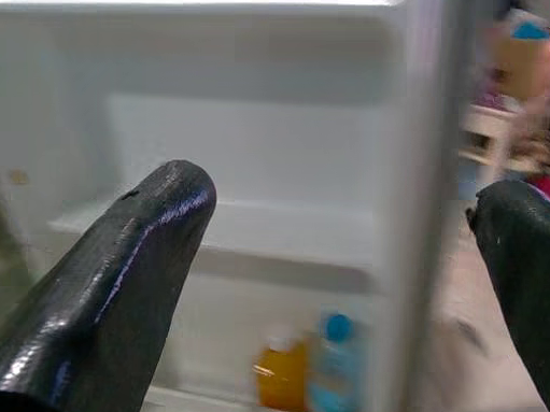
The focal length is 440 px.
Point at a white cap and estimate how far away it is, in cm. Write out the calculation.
Location: (283, 338)
Opposite edges: (267, 337), (297, 337)
Span in the image = 297 - 267 = 30 px
Real span: about 3.3 cm
Depth = focal length * real span / span in the image = 440 * 3.3 / 30 = 48.4 cm
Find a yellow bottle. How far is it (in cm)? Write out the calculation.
Location: (280, 368)
Opposite edges: (280, 326), (280, 409)
Span in the image = 409 - 326 = 83 px
Real span: about 8.9 cm
Depth = focal length * real span / span in the image = 440 * 8.9 / 83 = 47.2 cm
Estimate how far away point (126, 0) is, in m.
0.313
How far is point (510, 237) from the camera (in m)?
0.089
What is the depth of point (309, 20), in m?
0.314
